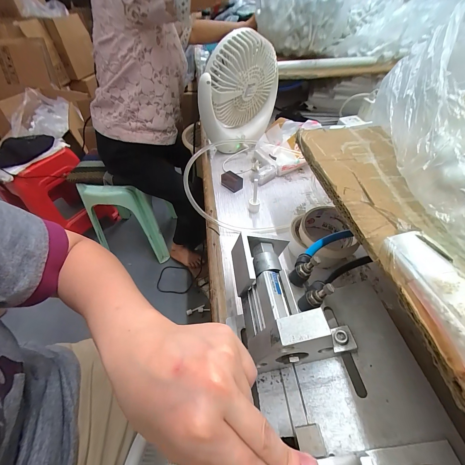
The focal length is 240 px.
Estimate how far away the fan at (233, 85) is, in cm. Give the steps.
Edge pixels: (238, 28), (238, 138)
Physical size ≈ 23.2 cm
Apparent size = 138 − 28 = 110 px
Distance from the camera = focal length × physical size ÷ apparent size = 240 × 23.2 ÷ 110 = 50.6 cm
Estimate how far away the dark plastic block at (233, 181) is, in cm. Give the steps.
Edge pixels: (221, 174), (242, 188)
Physical size ≈ 4.9 cm
Apparent size = √((242 − 221)² + (188 − 174)²) = 25 px
Distance from the camera = focal length × physical size ÷ apparent size = 240 × 4.9 ÷ 25 = 47.0 cm
